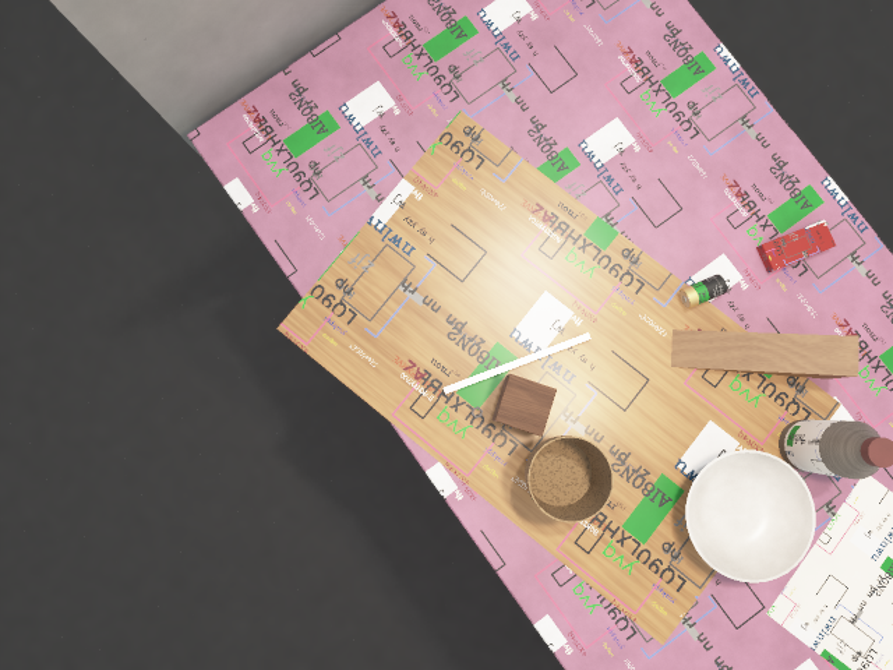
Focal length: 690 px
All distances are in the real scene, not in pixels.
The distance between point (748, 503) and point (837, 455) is 0.138 metres.
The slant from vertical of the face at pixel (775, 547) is 40 deg.
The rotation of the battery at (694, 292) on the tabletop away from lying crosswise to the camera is 23 deg.
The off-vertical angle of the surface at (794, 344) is 71 deg.
